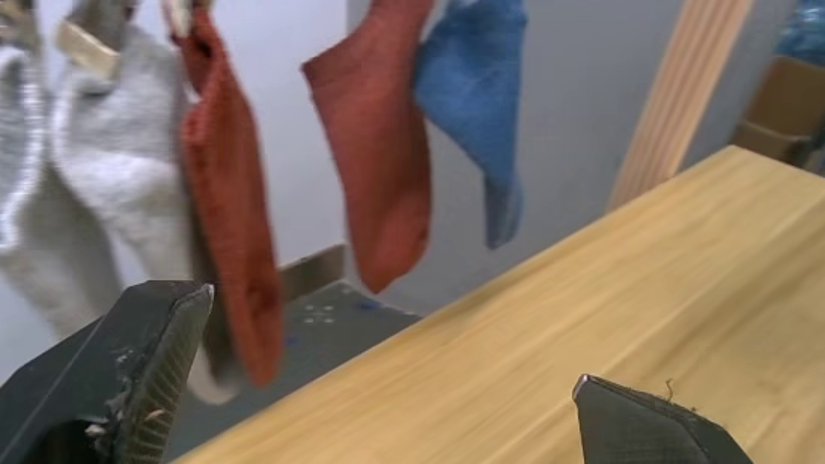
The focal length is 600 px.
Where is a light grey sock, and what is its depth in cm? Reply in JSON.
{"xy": [27, 225], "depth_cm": 17.5}
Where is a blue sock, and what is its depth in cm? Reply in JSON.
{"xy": [470, 58], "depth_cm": 28.4}
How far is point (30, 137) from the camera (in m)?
0.18
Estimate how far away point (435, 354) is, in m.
0.36
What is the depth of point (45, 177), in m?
0.18
